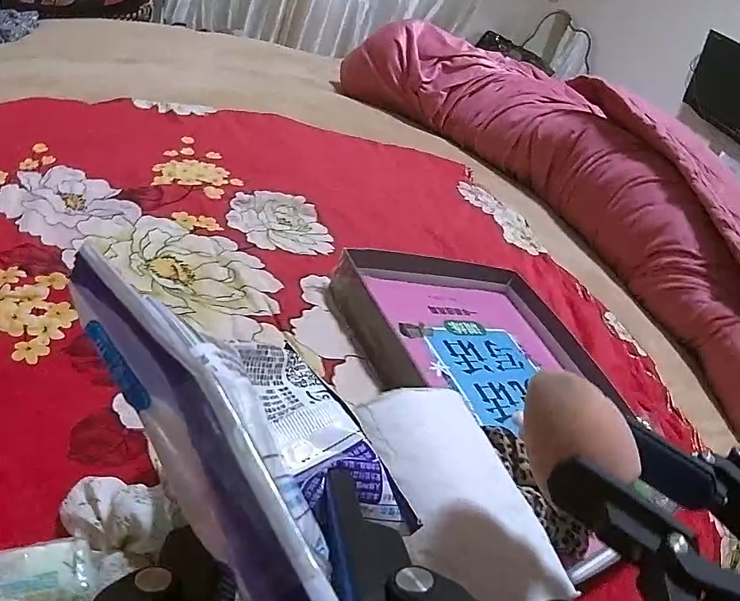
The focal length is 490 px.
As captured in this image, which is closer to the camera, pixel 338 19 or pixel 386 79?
pixel 386 79

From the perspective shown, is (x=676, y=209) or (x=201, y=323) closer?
(x=201, y=323)

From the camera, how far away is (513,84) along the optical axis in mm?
1087

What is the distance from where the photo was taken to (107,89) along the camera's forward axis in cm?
65.4

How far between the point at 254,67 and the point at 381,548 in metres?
1.262

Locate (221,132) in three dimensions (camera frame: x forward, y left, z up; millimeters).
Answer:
(601, 188, 228)

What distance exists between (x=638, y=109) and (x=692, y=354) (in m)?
0.475

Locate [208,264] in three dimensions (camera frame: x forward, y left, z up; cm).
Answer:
(38.1, 13.1, 3.1)

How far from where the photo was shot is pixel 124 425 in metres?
0.229

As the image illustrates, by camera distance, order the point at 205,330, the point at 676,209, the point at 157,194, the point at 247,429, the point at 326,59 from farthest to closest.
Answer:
the point at 326,59
the point at 676,209
the point at 157,194
the point at 205,330
the point at 247,429

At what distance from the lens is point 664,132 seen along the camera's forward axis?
30.18 inches

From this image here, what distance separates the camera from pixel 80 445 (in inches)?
8.14

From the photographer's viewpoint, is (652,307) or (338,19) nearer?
(652,307)

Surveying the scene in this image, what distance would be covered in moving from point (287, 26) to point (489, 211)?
2395 millimetres

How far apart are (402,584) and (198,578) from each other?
0.037 metres

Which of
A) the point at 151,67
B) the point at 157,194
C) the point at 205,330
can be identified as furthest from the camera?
the point at 151,67

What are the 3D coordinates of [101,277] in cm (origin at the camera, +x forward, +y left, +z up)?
(8.2, 5.0, 0.6)

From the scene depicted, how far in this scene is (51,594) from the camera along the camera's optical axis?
0.409 feet

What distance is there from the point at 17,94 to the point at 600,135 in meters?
1.050

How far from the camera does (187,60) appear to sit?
99.8 centimetres

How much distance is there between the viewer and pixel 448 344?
1.335 ft

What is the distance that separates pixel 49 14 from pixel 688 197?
195.0 centimetres

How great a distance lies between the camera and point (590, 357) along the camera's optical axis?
440 millimetres
